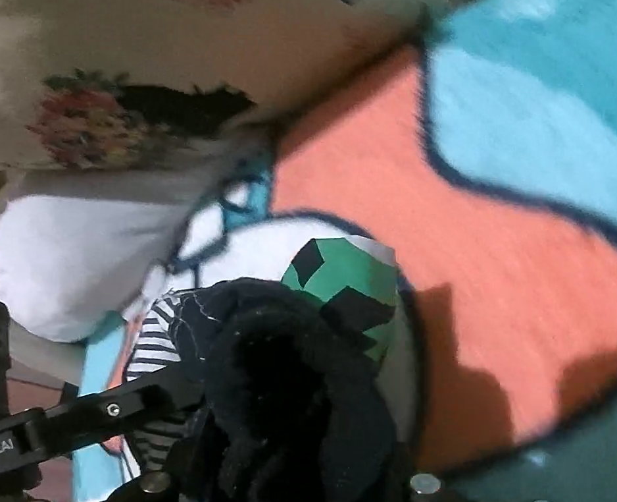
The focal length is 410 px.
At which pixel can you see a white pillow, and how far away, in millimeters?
(73, 254), 340 millimeters

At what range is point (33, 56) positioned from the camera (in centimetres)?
16.4

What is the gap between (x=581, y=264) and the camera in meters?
0.130

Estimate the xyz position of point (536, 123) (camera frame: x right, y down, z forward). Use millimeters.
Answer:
(105, -61, 160)

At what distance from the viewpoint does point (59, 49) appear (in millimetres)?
166

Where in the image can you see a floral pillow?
(79, 43)

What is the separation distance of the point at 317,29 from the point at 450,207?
0.423 ft

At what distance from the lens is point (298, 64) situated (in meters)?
0.240

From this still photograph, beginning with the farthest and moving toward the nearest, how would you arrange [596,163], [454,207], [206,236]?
1. [206,236]
2. [454,207]
3. [596,163]

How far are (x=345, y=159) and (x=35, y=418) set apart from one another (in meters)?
0.211

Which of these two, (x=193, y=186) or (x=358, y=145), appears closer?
(x=358, y=145)

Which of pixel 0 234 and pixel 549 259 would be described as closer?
pixel 549 259

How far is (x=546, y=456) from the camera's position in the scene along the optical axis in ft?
0.371

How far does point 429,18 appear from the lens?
0.764ft

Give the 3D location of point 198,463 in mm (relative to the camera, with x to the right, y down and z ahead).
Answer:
(-25, 47, 79)

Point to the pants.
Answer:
(290, 406)

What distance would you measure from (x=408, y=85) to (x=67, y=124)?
0.711ft

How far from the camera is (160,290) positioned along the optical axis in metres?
0.385

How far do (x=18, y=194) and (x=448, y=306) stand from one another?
0.405 m

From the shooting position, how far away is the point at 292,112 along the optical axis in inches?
12.05
